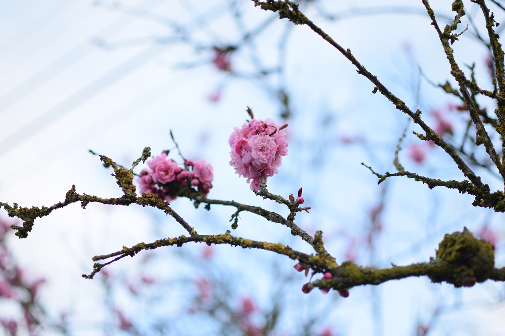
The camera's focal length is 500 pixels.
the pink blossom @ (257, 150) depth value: 47 centimetres.
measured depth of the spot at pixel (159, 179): 57 centimetres.
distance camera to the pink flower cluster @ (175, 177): 58 centimetres.
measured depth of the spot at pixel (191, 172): 58 centimetres.
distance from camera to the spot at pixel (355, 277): 33 centimetres.
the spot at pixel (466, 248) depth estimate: 33 centimetres.
